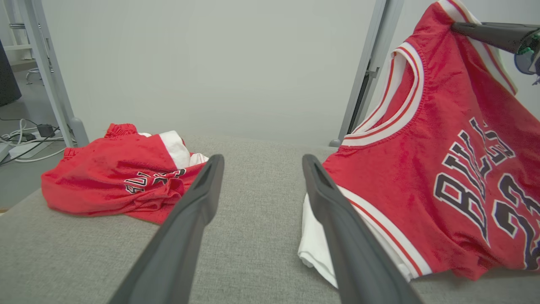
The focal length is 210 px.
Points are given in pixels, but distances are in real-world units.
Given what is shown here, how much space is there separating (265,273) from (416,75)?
0.268 metres

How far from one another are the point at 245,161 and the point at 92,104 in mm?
788

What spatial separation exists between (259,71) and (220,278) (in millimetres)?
643

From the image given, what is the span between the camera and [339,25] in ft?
2.011

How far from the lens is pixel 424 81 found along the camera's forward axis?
231mm

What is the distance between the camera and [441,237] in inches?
7.72

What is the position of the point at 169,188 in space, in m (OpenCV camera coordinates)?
(-0.112, 0.030, 0.227)

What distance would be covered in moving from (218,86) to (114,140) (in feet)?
1.536

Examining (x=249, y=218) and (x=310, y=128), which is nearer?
(x=249, y=218)

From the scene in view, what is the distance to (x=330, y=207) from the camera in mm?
76

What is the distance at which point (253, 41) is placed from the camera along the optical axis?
0.645 m

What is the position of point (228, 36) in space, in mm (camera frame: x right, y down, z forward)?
(-133, -390, 640)

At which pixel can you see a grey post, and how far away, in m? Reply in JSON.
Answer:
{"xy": [364, 80], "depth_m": 0.711}

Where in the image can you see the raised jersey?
(443, 169)

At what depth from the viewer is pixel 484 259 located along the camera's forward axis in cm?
18.5

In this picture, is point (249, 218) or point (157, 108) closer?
point (249, 218)

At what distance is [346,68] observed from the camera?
66.9 cm

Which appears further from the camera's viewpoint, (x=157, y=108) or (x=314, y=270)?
(x=157, y=108)

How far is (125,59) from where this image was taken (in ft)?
2.243
